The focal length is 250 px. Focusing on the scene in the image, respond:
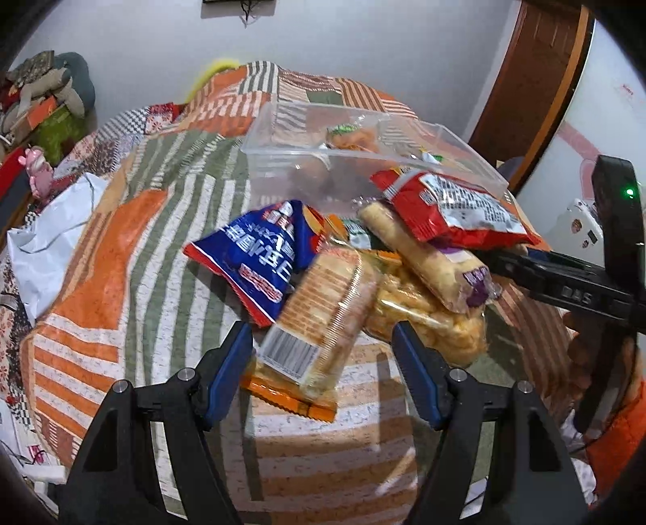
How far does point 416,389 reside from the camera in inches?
3.03

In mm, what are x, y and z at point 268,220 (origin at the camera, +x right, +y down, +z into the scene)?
(-33, -24, 144)

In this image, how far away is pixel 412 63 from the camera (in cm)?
126.5

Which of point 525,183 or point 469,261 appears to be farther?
point 525,183

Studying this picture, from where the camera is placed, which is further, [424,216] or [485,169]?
[485,169]

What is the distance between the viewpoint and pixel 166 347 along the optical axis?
126mm

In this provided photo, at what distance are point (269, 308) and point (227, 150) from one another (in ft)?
0.799

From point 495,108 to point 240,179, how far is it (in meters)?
2.321

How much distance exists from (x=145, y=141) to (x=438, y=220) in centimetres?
39.7

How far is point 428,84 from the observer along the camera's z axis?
1.428m

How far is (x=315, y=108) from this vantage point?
271mm

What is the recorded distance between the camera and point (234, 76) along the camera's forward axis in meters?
0.554

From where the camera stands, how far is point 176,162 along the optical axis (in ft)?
0.810

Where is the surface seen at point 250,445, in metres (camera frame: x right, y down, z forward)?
(-0.038, 0.095, 0.098)

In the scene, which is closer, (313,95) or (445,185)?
(445,185)

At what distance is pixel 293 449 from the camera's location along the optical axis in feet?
0.326

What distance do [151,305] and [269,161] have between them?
5.36 inches
